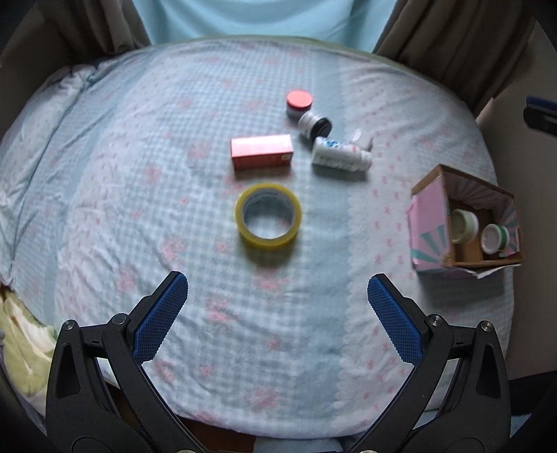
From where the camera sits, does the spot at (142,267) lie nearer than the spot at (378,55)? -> Yep.
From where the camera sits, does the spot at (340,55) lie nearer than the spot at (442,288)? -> Nope.
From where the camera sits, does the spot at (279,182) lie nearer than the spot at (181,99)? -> Yep.
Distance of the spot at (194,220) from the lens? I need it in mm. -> 332
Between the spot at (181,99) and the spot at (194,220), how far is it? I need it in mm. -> 315
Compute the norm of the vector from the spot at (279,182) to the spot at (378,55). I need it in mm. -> 741
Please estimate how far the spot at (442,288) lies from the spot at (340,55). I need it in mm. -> 678
